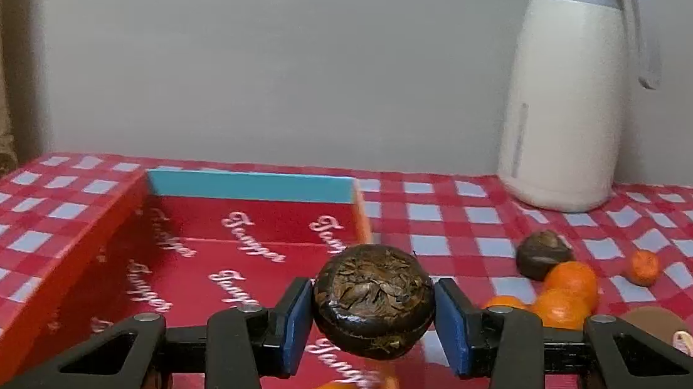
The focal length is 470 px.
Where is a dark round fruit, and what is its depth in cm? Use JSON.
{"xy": [373, 295], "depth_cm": 12.6}
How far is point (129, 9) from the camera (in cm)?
49.6
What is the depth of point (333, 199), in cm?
33.9
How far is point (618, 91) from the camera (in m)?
0.398
